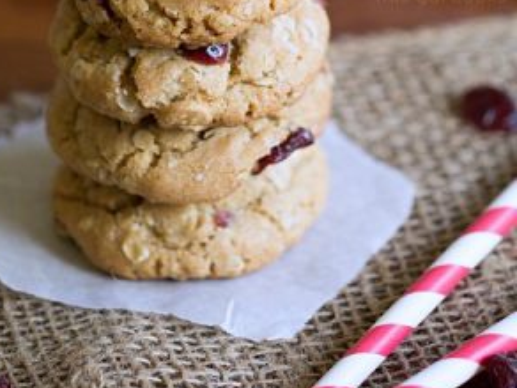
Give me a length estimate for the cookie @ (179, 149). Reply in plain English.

Maybe 5.2 centimetres.

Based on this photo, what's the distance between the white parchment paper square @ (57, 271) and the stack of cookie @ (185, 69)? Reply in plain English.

roughly 6.0 centimetres

